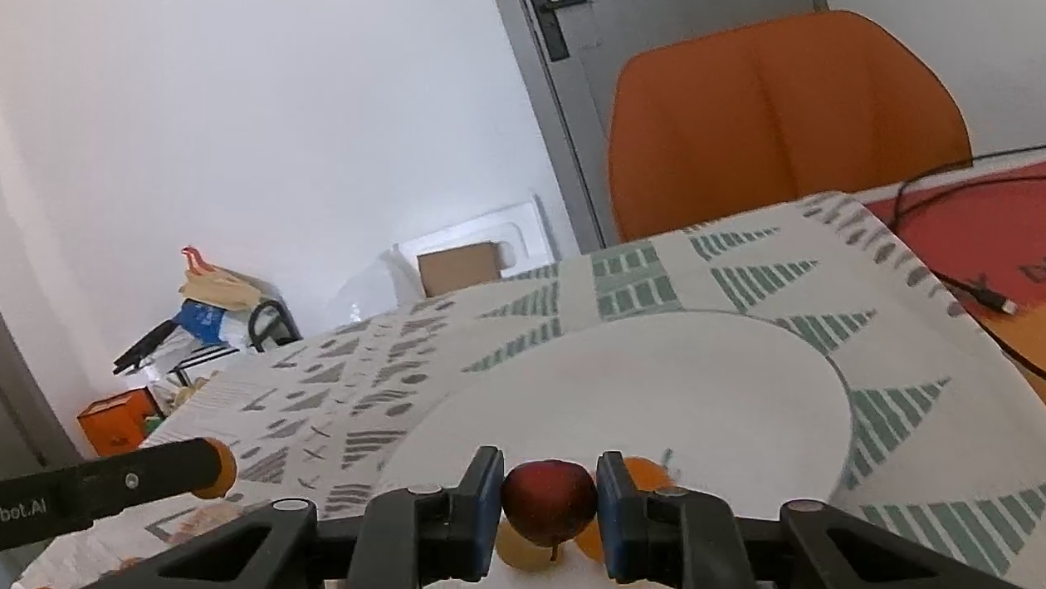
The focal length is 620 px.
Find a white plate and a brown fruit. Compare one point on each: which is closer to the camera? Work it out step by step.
White plate: at (745, 409), depth ≈ 26.9 cm
Brown fruit: at (547, 498), depth ≈ 11.6 cm
Compare the depths: 11.6 < 26.9
Answer: brown fruit
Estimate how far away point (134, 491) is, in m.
0.154
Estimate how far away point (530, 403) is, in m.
0.320
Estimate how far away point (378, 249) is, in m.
1.871
